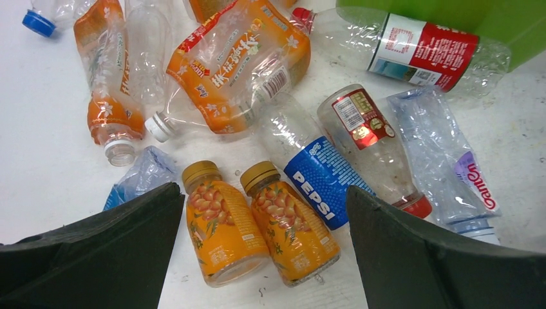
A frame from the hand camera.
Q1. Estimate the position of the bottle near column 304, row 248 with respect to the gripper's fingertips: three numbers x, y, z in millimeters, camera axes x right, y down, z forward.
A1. 33, 60, 88

